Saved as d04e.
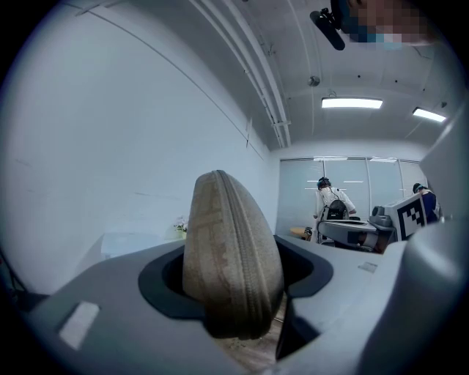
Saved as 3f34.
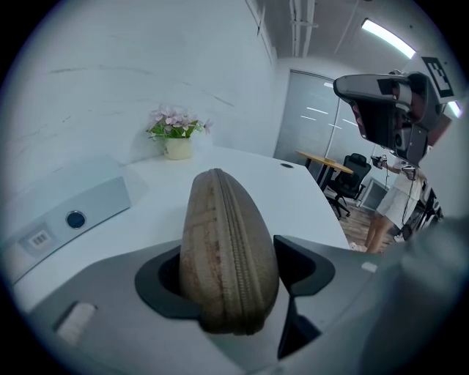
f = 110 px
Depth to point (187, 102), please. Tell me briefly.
Close to 0.41 m.
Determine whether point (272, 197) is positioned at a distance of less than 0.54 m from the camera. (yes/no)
yes
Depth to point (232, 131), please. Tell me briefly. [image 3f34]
Around 0.88 m.
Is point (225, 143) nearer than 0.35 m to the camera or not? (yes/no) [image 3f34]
no
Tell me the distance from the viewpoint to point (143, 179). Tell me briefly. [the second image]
About 0.22 m.
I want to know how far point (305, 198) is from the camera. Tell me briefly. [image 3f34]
0.24 m or so.
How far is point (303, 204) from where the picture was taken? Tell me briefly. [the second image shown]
Around 0.22 m.
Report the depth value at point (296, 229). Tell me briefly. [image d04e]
Somewhere near 1.66 m.
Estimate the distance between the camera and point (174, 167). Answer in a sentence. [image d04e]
It's 0.74 m away.
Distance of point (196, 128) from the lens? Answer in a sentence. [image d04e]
Point (196, 128) sits about 0.88 m away.
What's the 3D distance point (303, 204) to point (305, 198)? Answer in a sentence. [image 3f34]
That's roughly 0.03 m.
